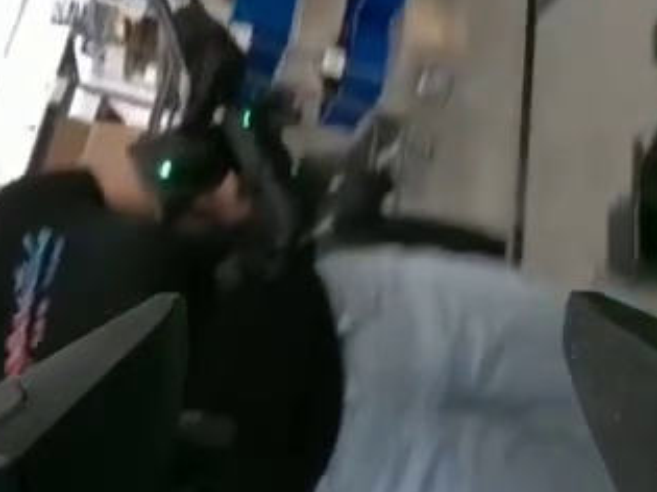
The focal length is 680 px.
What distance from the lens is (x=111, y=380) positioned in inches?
2.99

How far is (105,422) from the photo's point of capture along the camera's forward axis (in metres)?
0.07

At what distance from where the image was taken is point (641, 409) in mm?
87

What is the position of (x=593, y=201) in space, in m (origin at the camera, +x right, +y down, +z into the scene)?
(0.647, -0.112, 1.654)

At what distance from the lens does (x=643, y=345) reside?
3.36 inches

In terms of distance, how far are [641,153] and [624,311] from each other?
13.47 inches

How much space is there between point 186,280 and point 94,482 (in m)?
0.49

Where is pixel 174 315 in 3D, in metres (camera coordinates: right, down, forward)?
(-0.022, 0.010, 0.096)

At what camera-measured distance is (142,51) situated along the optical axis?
2.56 m

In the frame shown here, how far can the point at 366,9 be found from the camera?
2891 mm

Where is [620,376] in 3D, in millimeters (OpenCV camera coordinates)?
(39, 17, 91)

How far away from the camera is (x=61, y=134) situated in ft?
7.31

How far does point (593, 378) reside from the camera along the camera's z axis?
3.87 inches

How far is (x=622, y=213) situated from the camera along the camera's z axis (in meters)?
0.38
